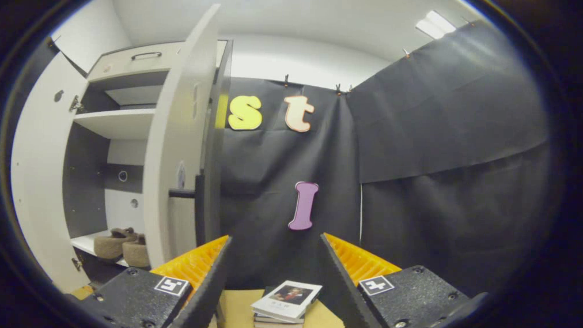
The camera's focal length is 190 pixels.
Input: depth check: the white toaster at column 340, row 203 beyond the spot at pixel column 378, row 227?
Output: I can't tell, because I don't see any white toaster.
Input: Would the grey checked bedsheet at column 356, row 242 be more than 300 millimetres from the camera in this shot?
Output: This image doesn't seem to have a grey checked bedsheet in it.
